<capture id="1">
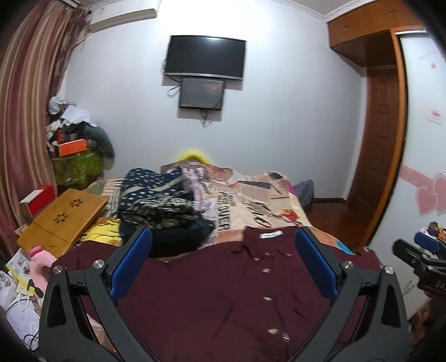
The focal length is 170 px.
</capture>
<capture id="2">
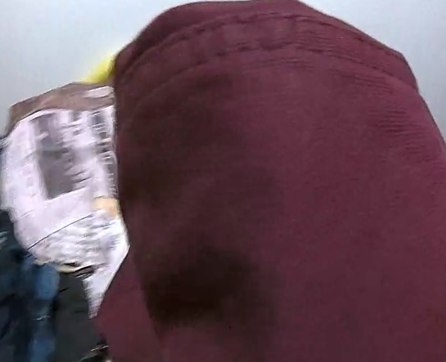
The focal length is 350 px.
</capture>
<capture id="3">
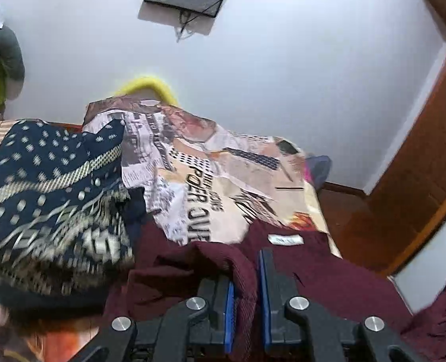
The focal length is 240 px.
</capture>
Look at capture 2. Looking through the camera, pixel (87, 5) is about 1.1 meters away.
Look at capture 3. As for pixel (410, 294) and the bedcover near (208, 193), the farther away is pixel (410, 294).
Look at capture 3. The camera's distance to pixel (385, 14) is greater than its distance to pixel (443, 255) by 0.3 meters.
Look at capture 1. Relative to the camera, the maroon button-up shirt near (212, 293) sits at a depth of 0.3 meters.
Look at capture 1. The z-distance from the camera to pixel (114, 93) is 1.3 meters.
